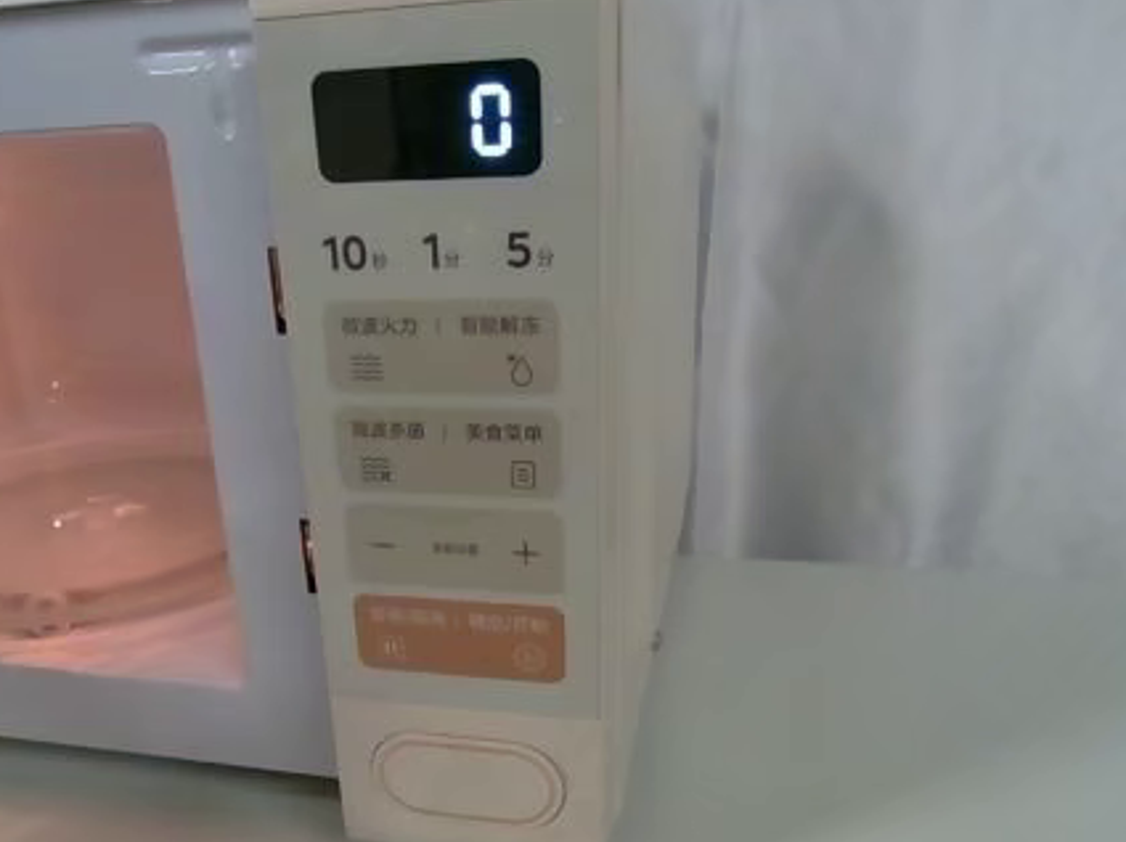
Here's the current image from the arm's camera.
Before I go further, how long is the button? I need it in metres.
0.058 m
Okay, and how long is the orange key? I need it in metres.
0.058 m
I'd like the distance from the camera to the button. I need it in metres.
0.305 m
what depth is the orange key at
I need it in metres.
0.285 m
